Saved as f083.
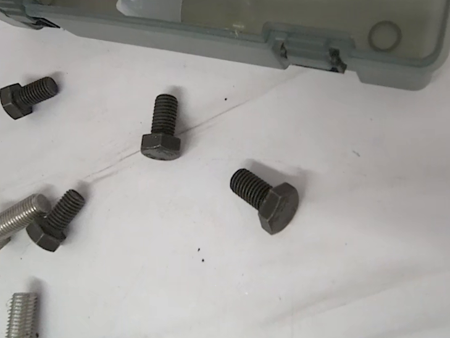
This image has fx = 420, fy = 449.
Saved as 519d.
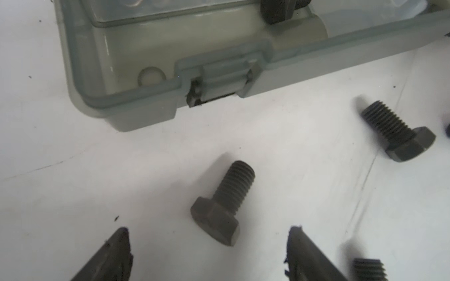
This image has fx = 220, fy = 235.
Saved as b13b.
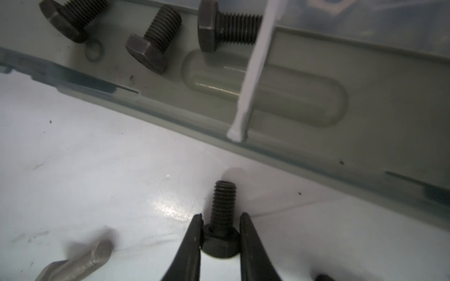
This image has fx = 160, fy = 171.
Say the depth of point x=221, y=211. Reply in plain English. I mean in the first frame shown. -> The depth is 23.2 cm.
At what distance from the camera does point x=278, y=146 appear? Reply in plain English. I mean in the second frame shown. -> Looks like 13.4 cm.
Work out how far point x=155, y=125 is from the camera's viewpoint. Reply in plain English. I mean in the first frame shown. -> Close to 23.6 cm.
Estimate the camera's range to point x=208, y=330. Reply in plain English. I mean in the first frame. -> About 22.8 cm.
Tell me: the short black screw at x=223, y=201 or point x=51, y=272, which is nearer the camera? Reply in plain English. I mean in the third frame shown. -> The short black screw at x=223, y=201, I think.
